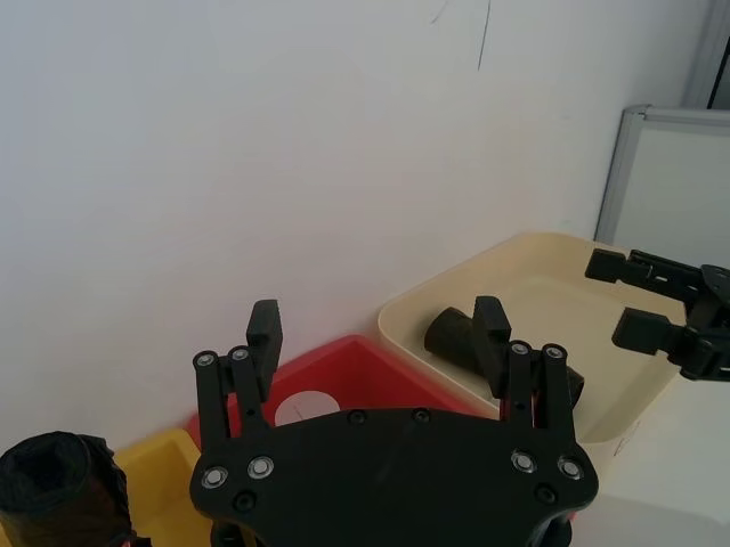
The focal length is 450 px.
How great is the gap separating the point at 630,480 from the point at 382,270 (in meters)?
0.29

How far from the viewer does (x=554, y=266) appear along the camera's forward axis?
650 mm

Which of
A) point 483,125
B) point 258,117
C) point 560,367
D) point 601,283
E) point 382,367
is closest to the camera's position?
point 560,367

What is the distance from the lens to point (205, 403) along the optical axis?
0.466ft

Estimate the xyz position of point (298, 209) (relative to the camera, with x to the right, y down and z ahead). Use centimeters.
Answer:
(-5.4, -5.4, 36.8)

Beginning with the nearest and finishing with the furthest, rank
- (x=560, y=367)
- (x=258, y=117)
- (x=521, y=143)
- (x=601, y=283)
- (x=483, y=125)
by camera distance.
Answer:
(x=560, y=367)
(x=258, y=117)
(x=483, y=125)
(x=521, y=143)
(x=601, y=283)

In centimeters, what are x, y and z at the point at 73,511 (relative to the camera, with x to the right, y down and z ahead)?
(-13.2, 10.8, 20.2)

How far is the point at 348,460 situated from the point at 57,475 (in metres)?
0.18

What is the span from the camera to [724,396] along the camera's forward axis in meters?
0.50

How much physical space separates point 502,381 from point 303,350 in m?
0.30

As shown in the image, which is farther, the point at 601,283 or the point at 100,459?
the point at 601,283

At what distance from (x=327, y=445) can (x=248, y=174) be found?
0.844 feet

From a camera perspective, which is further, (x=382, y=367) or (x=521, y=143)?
(x=521, y=143)

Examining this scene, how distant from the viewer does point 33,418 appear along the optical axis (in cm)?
27.8

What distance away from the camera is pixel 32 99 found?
0.23 m

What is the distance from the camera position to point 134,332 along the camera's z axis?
0.31 m

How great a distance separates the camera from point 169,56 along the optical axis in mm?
264

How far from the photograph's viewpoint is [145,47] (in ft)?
0.84

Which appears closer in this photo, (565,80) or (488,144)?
(488,144)

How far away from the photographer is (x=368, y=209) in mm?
422

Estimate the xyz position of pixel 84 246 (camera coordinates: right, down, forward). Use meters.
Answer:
(-0.168, -0.017, 0.269)

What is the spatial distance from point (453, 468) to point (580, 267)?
60.3 cm

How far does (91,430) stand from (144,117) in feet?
0.70
